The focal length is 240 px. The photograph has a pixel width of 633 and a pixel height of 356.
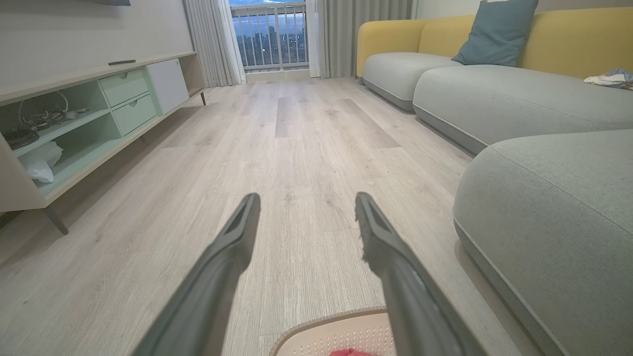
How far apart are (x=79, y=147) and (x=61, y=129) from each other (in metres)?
0.311

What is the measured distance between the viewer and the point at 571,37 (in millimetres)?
1146

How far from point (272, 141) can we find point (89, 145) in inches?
35.61

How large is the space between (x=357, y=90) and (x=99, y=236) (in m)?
2.433

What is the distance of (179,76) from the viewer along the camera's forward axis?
178.7 centimetres

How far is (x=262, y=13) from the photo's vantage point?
10.589 feet

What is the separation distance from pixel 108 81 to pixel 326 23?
9.368 feet

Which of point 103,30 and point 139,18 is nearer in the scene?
point 103,30

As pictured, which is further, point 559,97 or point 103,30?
point 103,30

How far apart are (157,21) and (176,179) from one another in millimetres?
1941

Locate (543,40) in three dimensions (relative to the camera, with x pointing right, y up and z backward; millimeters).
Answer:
(1294, 734, -1294)

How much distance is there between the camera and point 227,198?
1010 mm

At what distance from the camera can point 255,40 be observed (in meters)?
3.359

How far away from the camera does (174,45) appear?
2525 millimetres

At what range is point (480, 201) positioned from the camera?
0.550 metres

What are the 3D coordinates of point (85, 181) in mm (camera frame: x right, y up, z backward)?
(-1171, -58, -1202)

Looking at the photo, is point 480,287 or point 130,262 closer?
point 480,287

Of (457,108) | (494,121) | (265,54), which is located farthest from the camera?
(265,54)

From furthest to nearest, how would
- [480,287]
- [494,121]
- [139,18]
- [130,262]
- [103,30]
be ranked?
[139,18] > [103,30] > [494,121] > [130,262] > [480,287]

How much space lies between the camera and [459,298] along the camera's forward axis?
58.0 cm

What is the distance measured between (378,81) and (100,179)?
218.2cm

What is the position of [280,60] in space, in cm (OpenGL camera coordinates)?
(-49.1, 160.6, -351.3)

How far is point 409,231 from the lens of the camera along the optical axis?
78.9 cm
